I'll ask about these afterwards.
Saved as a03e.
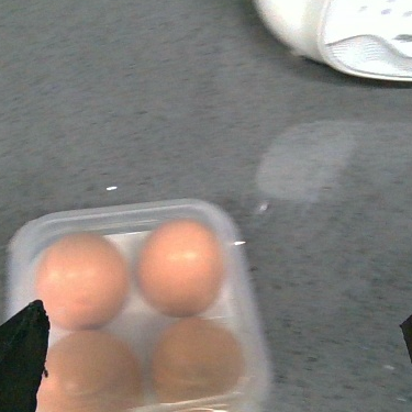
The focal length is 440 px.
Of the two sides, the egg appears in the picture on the left.
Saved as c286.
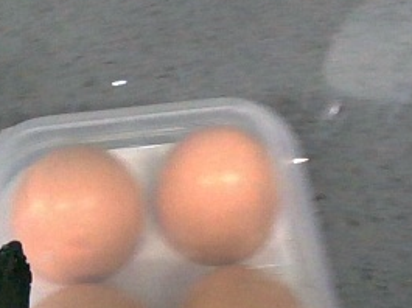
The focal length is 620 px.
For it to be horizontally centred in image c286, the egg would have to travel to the right.
